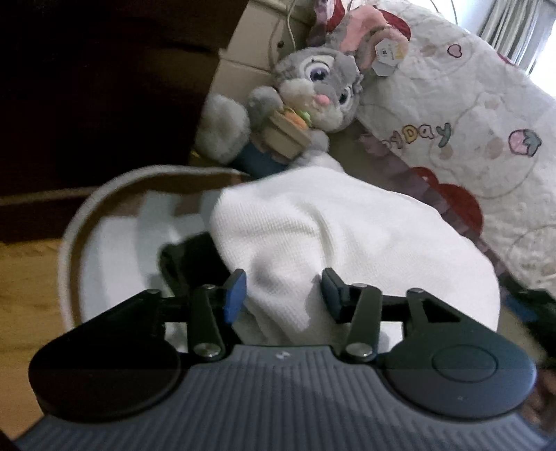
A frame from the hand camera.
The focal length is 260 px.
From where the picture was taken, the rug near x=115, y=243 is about 279 mm away.
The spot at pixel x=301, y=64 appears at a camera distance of 486 mm.
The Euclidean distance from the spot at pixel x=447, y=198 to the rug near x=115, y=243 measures 573 mm.
